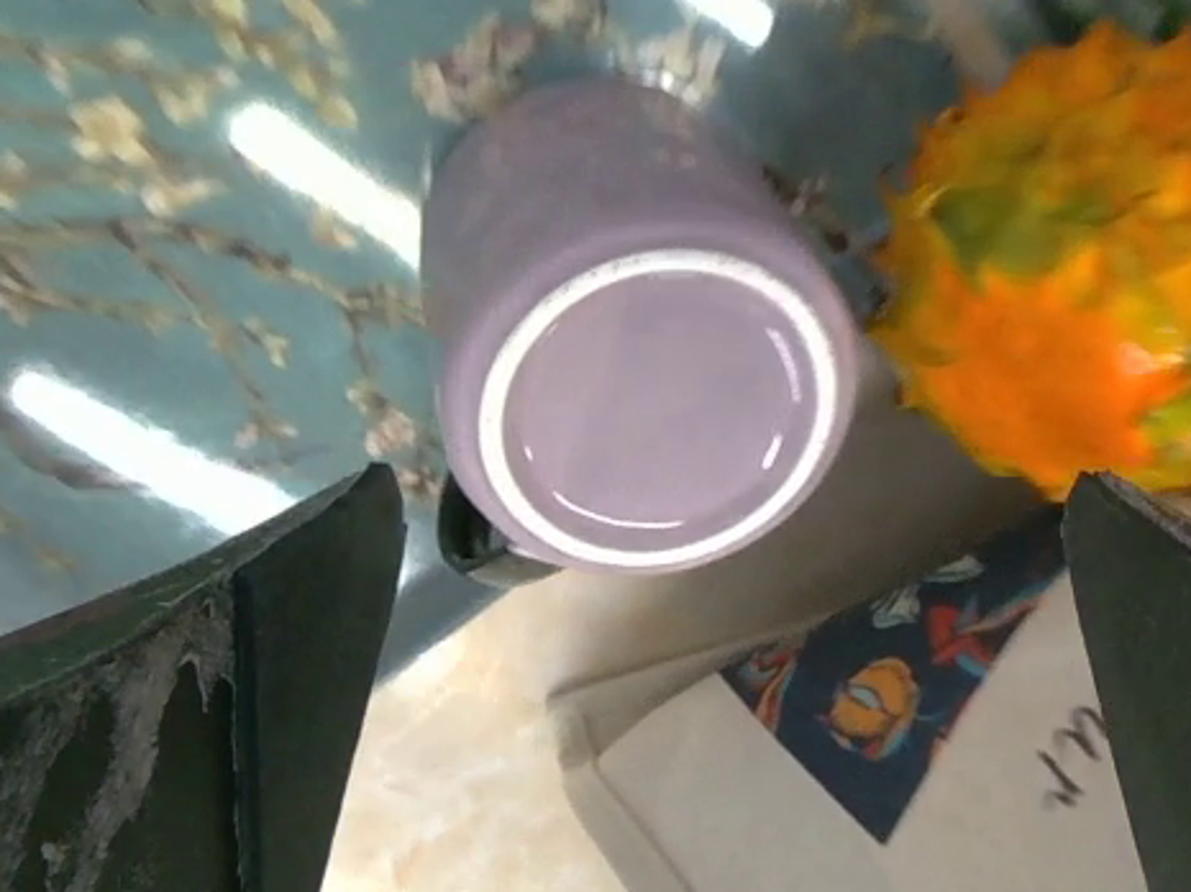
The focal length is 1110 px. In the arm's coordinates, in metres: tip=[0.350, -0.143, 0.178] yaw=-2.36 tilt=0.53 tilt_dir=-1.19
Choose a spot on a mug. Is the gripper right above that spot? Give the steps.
Mug: pixel (639, 319)
Where the gripper would land: (661, 323)
Gap right in the picture ≈ -0.004 m
Gap up in the picture ≈ 0.001 m
Picture right, in the arm's axes = (cos(yaw), sin(yaw)) = (cos(-2.36), sin(-2.36)) = (-0.710, -0.704)
Picture up, in the arm's axes = (-sin(yaw), cos(yaw)) = (0.704, -0.710)
Move = gap right × picture right + gap up × picture up = -0.004 × (-0.710, -0.704) + 0.001 × (0.704, -0.710) = (0.004, 0.002) m
Target = tip + move = (0.350, -0.143) + (0.004, 0.002) = (0.354, -0.141) m
Length of the move = √(0.004² + 0.002²) = 0.004 m
Lined up (within 0.02 m)? 0.004 < 0.02, so yes
